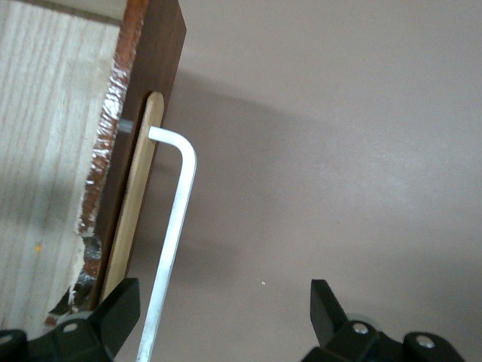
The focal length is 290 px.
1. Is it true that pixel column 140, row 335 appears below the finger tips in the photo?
yes
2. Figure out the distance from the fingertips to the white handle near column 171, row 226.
5.1 cm
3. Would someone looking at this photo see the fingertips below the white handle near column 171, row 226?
yes
